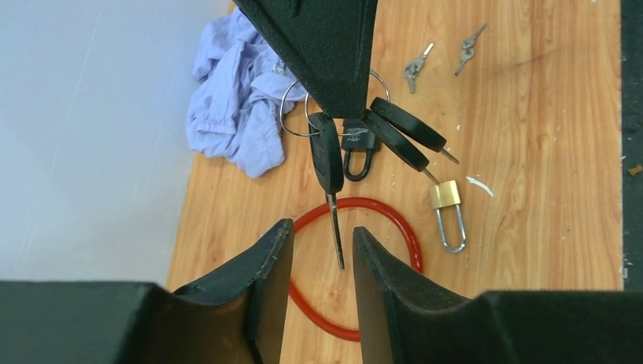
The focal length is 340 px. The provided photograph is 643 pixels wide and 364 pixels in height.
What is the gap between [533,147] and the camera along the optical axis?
0.322 meters

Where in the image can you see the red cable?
(362,201)

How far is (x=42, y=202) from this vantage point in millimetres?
545

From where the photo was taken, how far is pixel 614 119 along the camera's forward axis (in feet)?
0.943

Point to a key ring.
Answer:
[281, 112]

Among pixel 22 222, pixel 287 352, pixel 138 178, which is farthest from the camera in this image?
pixel 138 178

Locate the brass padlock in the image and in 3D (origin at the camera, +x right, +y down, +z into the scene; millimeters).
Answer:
[445, 196], at (129, 15, 352)

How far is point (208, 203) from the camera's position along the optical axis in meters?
0.661

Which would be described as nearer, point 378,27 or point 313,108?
point 378,27

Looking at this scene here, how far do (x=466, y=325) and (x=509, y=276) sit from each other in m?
0.324

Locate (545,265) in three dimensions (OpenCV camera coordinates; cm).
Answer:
(19.6, 7.3, 29.3)

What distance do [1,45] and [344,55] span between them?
658 millimetres

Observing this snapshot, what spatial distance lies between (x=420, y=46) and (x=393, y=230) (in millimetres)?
237

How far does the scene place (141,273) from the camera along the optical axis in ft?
2.162

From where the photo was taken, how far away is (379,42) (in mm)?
482

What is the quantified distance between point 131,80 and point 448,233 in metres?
0.629

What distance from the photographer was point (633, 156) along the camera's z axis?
278 mm

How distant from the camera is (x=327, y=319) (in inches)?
16.61

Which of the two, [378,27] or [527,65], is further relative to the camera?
[378,27]

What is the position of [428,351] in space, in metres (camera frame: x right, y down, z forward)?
(0.015, 0.023, 0.046)
